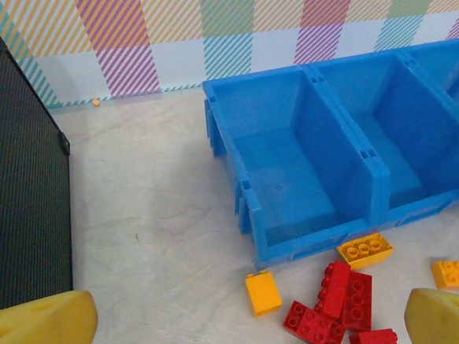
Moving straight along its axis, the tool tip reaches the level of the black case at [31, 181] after 22 cm.
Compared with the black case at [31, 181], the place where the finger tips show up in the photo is lower.
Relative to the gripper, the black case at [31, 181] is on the left.
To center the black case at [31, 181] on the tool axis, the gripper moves 22 cm left and 6 cm down.
